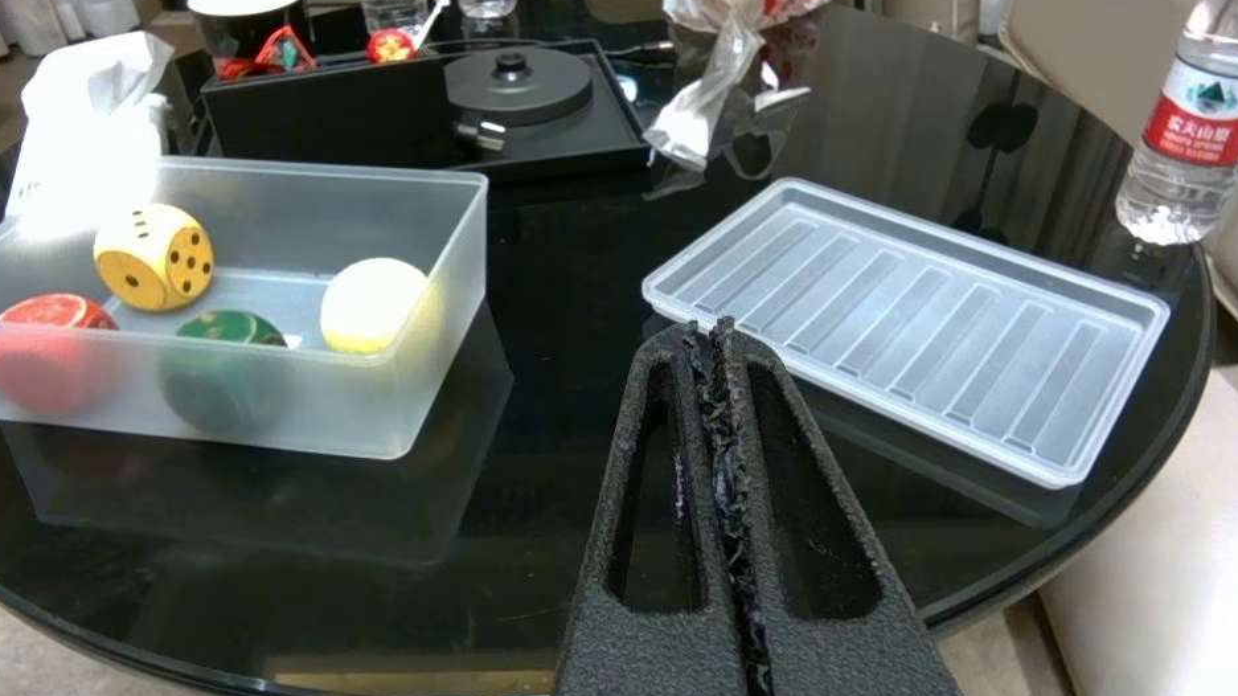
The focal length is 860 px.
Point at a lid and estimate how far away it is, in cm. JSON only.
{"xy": [910, 323], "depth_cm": 51.1}
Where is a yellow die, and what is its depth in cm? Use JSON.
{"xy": [154, 256], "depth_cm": 49.6}
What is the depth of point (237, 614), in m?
0.37
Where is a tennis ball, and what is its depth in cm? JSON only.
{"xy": [374, 304], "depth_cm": 44.0}
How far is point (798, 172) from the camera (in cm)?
65.6
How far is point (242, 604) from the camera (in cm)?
37.3
